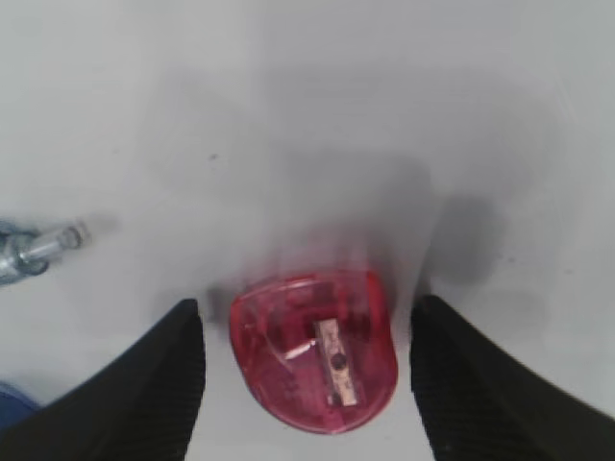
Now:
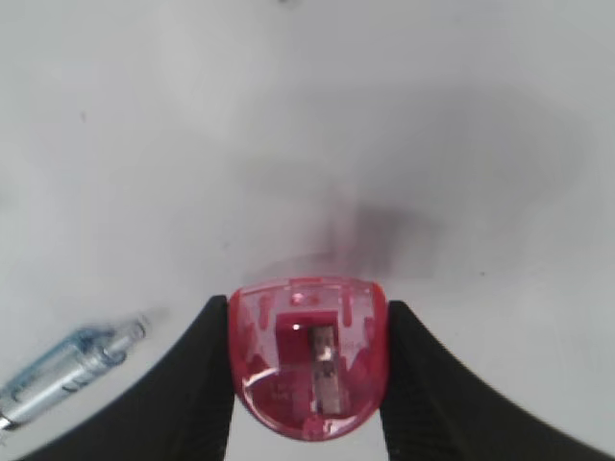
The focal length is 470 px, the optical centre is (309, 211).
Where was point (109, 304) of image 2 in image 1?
[39, 196]
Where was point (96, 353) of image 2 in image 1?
[8, 255]
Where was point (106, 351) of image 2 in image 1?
[22, 255]
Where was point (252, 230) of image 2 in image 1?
[255, 142]
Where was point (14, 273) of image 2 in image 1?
out of view
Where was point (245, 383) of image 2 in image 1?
moved
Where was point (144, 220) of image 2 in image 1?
[114, 91]
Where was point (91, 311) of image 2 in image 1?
[13, 200]
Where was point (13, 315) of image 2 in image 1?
out of view
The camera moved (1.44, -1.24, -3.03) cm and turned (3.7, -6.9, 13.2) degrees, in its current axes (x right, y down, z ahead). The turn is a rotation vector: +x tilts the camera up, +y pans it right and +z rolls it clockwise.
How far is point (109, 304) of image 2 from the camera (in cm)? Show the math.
Match in image 1: (39, 196)
Lens distortion: small
Corrected for the turn = (39, 196) rotated by (-3.7, 6.9, -13.2) degrees = (115, 279)
Disparity in y = 279 - 304 = -25 px
Pixels from centre = 279 - 211 = 68 px
Depth = (focal length * move down - pixels from centre * move ahead) / disparity = (470 * (-1.24) - 68 * (-3.03)) / (-25) = (-582.8 - (-206.04)) / (-25) = -376.76 / (-25) = 15.1 cm
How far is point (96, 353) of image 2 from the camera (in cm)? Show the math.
Match in image 1: (8, 255)
Lens distortion: small
Corrected for the turn = (8, 255) rotated by (-3.7, 6.9, -13.2) degrees = (99, 340)
Disparity in y = 340 - 353 = -13 px
Pixels from centre = 340 - 211 = 129 px
Depth = (focal length * move down - pixels from centre * move ahead) / disparity = (470 * (-1.24) - 129 * (-3.03)) / (-13) = (-582.8 - (-390.87)) / (-13) = -191.93 / (-13) = 14.8 cm
